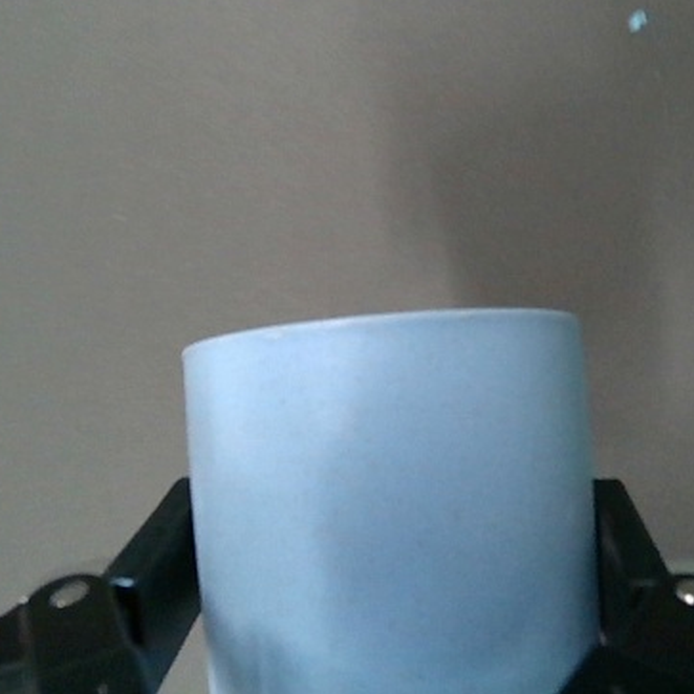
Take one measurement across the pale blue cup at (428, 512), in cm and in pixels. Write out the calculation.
True span ≈ 6.7 cm
Edge pixels: (196, 525), (591, 503)
Span in the image = √((591 − 196)² + (525 − 503)²) = 396 px
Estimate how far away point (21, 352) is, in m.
0.293
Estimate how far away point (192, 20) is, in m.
0.286
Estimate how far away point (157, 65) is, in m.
0.287
